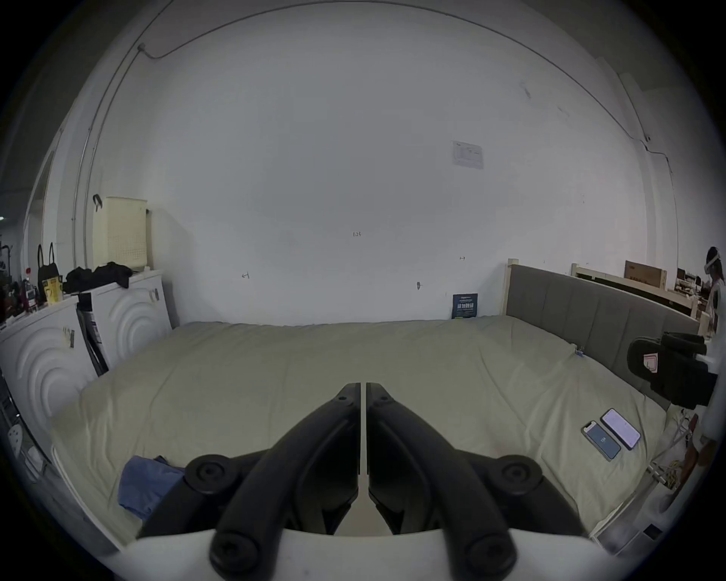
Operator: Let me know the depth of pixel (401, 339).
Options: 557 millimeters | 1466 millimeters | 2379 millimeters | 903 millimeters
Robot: 903 millimeters
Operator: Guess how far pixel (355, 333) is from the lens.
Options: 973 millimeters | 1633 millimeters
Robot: 973 millimeters
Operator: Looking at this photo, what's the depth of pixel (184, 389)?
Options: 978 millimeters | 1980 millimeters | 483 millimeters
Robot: 483 millimeters
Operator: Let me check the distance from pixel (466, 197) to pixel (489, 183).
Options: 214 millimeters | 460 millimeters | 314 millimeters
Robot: 214 millimeters
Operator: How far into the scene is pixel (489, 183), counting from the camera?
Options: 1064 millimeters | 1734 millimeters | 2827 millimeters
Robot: 1064 millimeters
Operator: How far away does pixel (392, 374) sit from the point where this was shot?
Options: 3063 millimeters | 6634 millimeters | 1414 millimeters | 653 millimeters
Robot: 653 millimeters
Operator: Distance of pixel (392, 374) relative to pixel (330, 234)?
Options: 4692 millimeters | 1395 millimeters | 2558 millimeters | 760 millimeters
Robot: 760 millimeters
